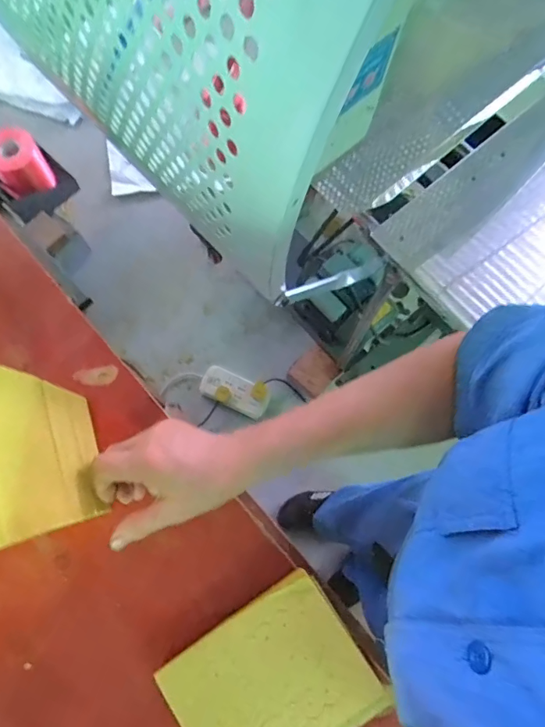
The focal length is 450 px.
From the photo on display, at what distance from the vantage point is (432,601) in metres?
0.285

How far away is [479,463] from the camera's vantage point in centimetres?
29.8

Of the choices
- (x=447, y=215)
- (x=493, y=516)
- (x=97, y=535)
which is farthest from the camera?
(x=447, y=215)

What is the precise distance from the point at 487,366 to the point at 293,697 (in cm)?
31.7

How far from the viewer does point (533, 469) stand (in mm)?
261

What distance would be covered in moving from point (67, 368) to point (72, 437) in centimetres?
10.5

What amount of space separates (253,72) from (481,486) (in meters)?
0.288

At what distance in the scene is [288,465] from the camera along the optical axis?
38.8 centimetres

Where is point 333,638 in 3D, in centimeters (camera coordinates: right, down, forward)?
(5.2, 24.0, 37.8)

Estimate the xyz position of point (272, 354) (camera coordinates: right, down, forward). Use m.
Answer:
(-0.004, -0.024, 1.414)

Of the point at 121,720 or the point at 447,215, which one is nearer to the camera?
the point at 121,720

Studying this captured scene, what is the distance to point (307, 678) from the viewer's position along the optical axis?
0.368 m

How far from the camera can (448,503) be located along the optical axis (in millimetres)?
309

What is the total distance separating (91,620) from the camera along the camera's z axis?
15.44 inches

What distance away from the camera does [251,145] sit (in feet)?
1.042

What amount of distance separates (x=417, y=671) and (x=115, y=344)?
125.1 cm

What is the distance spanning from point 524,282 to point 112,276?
2.275 metres

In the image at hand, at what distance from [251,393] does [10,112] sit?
1.326 meters

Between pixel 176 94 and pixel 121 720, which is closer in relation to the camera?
pixel 176 94

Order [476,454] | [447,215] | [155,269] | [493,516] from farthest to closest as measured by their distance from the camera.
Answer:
[155,269]
[447,215]
[476,454]
[493,516]

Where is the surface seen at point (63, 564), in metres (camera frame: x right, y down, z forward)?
(-0.201, 0.193, 0.399)

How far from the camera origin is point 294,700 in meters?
0.363

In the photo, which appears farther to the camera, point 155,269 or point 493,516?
point 155,269
